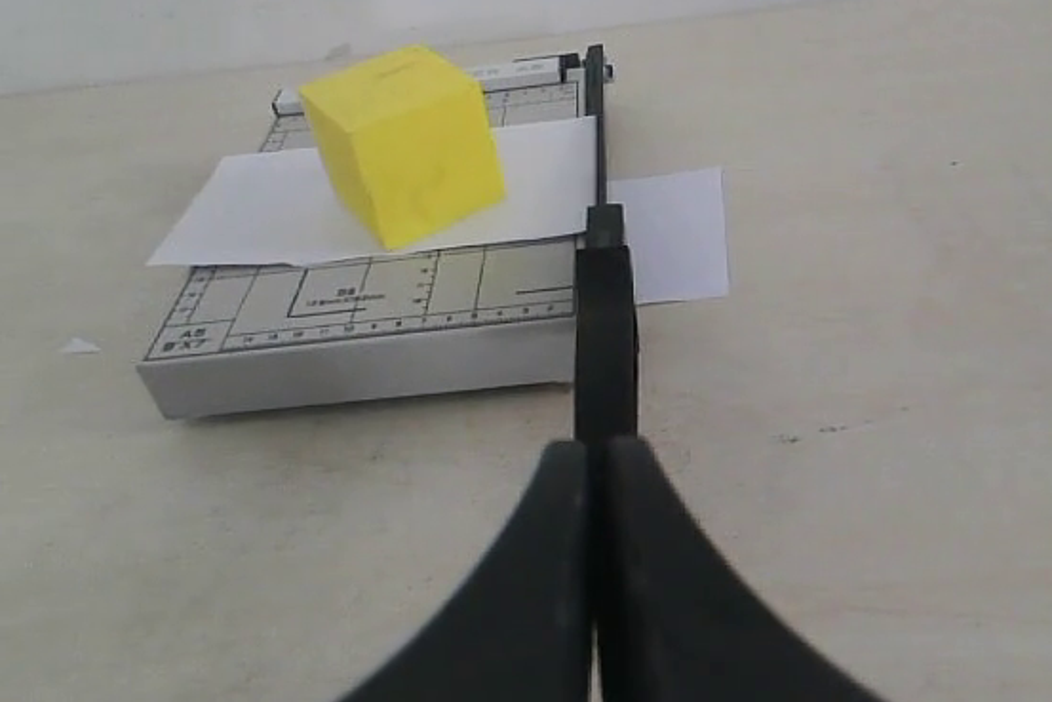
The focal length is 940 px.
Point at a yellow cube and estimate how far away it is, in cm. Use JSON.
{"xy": [398, 122], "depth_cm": 38.4}
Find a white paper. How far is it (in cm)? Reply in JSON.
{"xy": [267, 208], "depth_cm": 45.1}
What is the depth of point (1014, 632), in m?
0.279
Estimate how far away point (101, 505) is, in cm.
36.4
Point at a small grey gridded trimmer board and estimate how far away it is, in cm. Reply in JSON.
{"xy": [470, 318], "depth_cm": 36.8}
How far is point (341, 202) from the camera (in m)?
0.439
